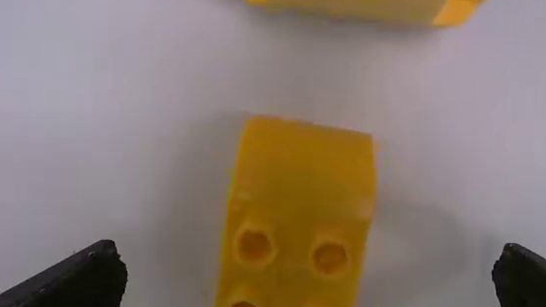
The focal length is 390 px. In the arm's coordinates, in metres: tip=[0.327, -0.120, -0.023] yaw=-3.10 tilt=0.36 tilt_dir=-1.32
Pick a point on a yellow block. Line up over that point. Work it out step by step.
Yellow block: pixel (295, 199)
Going straight down, the gripper lands at: (307, 263)
Gap right in the picture: about -0.002 m
Gap up in the picture: about 0.019 m
Picture right, in the arm's axes = (cos(yaw), sin(yaw)) = (cos(-3.10), sin(-3.10)) = (-0.999, -0.042)
Picture up, in the arm's axes = (-sin(yaw), cos(yaw)) = (0.042, -0.999)
Move = gap right * picture right + gap up * picture up = -0.002 * (-0.999, -0.042) + 0.019 * (0.042, -0.999) = (0.003, -0.019) m
New position = tip + move = (0.327, -0.120) + (0.003, -0.019) = (0.330, -0.139) m
Length of the move = sqrt(0.003^2 + (-0.019)^2) = 0.019 m
Lined up to begin with (within 0.02 m)? 0.019 < 0.02, so yes
